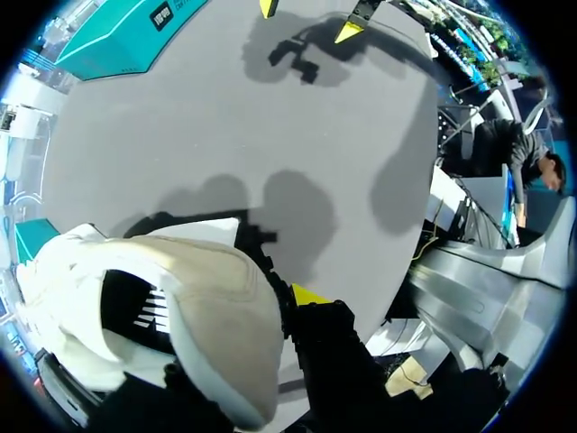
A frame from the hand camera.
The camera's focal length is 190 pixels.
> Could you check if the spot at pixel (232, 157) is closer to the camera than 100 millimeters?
No.
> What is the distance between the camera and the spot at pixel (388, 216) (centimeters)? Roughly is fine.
The camera is 29 centimeters from the spot at pixel (388, 216).
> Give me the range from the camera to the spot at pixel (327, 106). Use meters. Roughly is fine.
0.26 meters.
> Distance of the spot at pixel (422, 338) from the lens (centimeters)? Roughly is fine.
Estimated at 62 centimeters.
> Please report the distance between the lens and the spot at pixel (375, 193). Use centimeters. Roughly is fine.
Looks like 29 centimeters.
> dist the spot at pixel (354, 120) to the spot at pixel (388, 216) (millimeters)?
Close to 173 millimeters.
